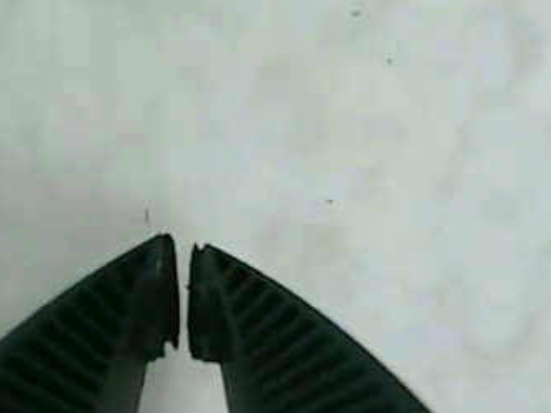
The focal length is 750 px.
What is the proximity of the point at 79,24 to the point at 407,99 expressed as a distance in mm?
76

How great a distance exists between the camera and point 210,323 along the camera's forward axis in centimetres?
12.5

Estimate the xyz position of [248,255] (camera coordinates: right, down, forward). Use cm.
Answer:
(-0.6, 1.1, 16.3)

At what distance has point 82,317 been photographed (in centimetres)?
11.3

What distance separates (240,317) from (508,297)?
84mm

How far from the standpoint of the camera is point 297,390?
0.332 feet

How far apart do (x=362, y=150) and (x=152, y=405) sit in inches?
2.82

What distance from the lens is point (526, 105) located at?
181 mm

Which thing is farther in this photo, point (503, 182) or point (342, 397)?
point (503, 182)

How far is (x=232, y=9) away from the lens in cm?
16.6

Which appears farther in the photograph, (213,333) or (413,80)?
(413,80)

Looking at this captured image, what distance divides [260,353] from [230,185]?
0.06 m

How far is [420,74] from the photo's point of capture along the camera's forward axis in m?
0.17

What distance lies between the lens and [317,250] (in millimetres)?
167

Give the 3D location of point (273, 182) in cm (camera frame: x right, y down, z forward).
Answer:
(0.0, -0.5, 16.6)

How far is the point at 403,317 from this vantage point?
171mm

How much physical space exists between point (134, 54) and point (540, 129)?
0.318ft

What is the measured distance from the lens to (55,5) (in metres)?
0.16

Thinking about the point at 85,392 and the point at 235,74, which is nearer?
the point at 85,392

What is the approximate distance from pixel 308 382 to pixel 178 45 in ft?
0.29

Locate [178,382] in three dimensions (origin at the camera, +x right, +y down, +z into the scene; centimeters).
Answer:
(-2.0, 3.6, 15.4)
